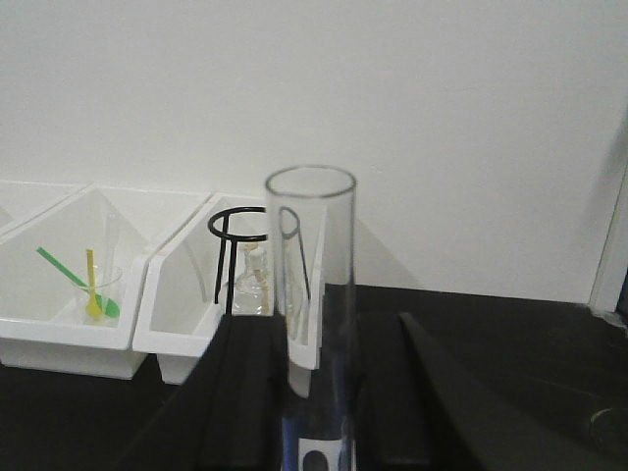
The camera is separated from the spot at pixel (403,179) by 0.57 m.
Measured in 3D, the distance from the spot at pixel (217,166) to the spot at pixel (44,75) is 0.23 m.
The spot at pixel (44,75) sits 0.58 m from the camera.
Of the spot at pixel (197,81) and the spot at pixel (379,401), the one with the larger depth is the spot at pixel (197,81).
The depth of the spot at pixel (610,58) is 0.50 m.
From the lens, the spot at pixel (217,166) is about 0.59 m away.
